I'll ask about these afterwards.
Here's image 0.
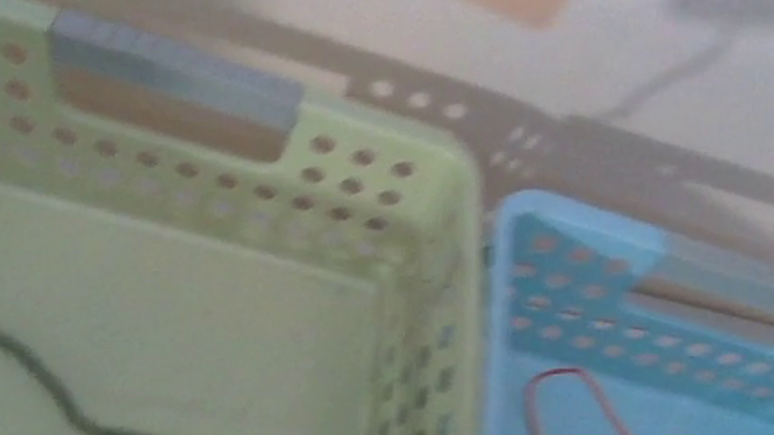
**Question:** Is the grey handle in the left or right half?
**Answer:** Left.

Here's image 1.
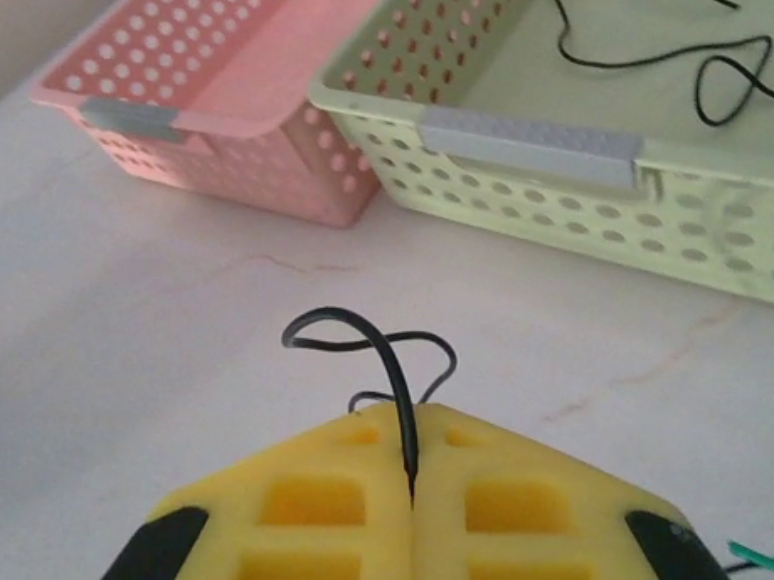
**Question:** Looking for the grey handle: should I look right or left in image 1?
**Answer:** Right.

